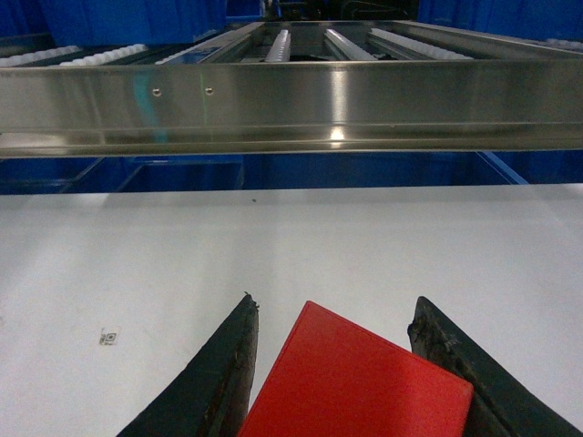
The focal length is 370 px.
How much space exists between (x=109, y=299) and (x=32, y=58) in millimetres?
569

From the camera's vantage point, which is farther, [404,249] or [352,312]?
[404,249]

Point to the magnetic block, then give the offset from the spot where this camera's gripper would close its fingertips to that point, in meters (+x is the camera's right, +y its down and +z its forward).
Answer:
(355,383), offset (0.001, 0.006, -0.034)

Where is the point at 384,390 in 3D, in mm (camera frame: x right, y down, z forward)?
(15, 29, 66)

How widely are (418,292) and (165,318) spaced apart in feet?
0.829

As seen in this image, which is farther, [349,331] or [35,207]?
[35,207]

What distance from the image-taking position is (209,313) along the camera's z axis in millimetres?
355

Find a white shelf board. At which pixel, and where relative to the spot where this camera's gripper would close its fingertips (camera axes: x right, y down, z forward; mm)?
[183, 256], offset (-141, 10, 315)

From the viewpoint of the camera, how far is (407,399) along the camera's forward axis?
0.065m

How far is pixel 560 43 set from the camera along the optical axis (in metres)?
0.717

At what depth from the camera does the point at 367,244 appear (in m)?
0.429

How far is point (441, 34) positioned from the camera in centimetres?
81.3

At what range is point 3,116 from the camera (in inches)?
16.03

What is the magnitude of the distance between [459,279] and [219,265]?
258mm

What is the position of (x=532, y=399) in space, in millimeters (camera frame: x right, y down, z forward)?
(42, 31, 66)

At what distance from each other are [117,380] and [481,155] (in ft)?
2.535

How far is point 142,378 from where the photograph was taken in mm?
306

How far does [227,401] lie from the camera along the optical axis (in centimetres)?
6.9

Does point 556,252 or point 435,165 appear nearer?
point 556,252
